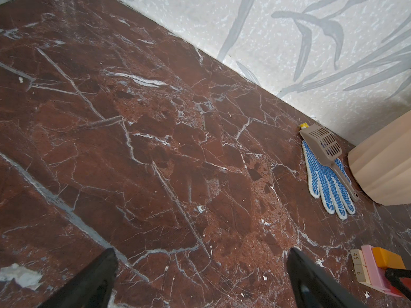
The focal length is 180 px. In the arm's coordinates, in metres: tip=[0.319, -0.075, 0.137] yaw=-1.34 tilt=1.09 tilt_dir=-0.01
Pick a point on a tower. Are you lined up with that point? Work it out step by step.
Tower: at (372, 268)
Going straight down, the gripper lands at: (150, 269)
Gap right in the image ≈ 0.371 m
Gap up in the image ≈ 0.002 m
Image right, in the arm's axes = (cos(yaw), sin(yaw)) = (cos(-1.34), sin(-1.34)) = (0.229, -0.973)
Image up, in the arm's axes = (-sin(yaw), cos(yaw)) = (0.973, 0.229)
Move = gap right · image right + gap up · image up = 0.371 · (0.229, -0.973) + 0.002 · (0.973, 0.229) = (0.087, -0.361) m
New position = tip + move = (0.319, -0.075) + (0.087, -0.361) = (0.406, -0.436) m
Length of the move = √(0.087² + (-0.361)²) = 0.371 m
Lined up (within 0.02 m)? 0.371 ≥ 0.02, so no
